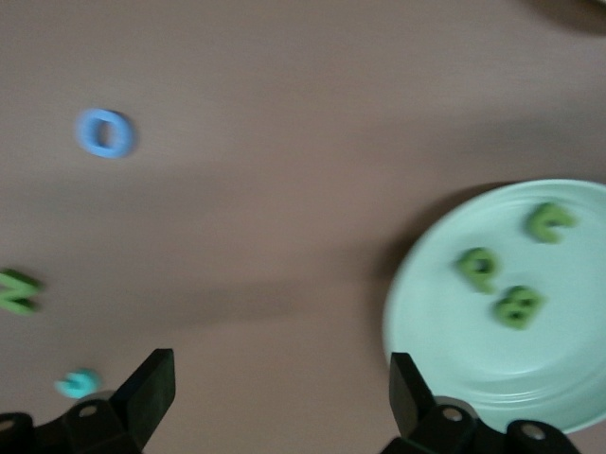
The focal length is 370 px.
1. left or right for the green plate at (542, 373)
(A) right (B) left
(A)
2. Does the robot need to move its hand up or down, as its camera sees things, to point at the green plate at (542, 373)?
(A) up (B) down
(B)
